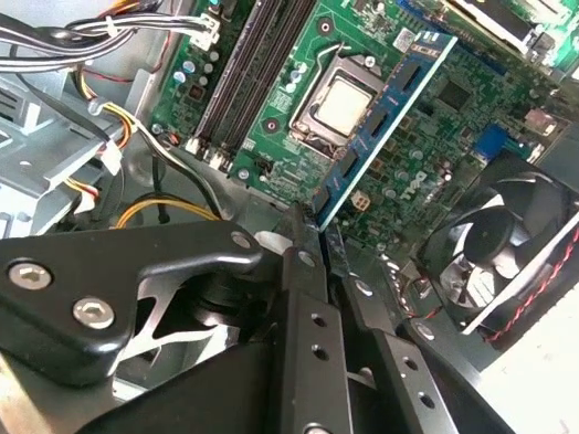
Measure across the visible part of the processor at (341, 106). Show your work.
Physical size ≈ 3.4 cm
Edges: (330, 128), (354, 85)
Size in the image = √((354 - 330)² + (128 - 85)²) = 49 px
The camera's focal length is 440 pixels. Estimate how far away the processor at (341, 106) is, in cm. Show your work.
Depth = focal length · physical size / size in the image = 440 · 3.4 / 49 = 30.5 cm
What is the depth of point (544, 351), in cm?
22.7
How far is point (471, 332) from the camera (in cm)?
26.4
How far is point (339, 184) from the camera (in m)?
0.162
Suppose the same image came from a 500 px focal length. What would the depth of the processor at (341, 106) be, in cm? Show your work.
Depth = focal length · physical size / size in the image = 500 · 3.4 / 49 = 34.7 cm
